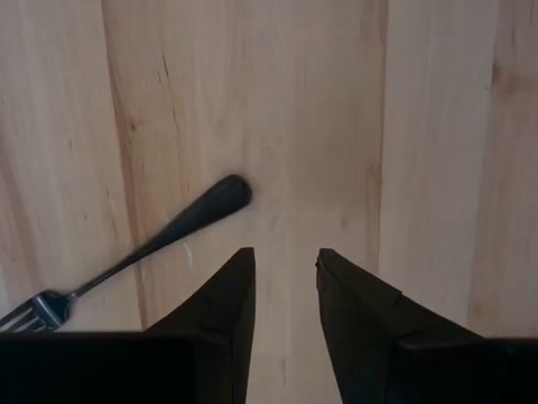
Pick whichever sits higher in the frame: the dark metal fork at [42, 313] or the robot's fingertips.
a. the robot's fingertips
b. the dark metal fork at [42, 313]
a
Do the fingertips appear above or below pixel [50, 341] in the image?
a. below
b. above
b
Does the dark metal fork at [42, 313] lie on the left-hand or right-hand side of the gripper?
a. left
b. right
a
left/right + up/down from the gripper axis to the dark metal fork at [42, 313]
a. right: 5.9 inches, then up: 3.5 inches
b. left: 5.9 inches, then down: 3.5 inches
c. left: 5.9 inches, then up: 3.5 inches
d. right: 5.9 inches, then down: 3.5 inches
b
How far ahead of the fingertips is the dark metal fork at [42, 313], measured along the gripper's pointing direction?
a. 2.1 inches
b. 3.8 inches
b
